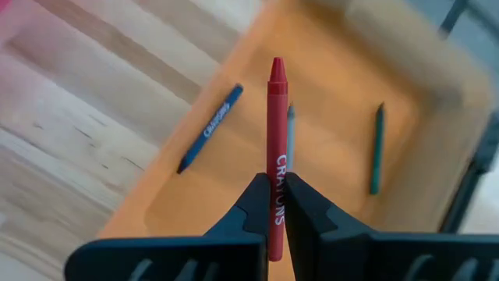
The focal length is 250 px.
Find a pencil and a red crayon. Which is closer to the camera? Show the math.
Pencil: at (380, 112), depth ≈ 24.9 cm
Red crayon: at (277, 82), depth ≈ 8.9 cm
Depths: 8.9 < 24.9
Answer: red crayon
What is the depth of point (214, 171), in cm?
21.3
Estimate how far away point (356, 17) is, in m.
0.221
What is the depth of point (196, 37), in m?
0.217
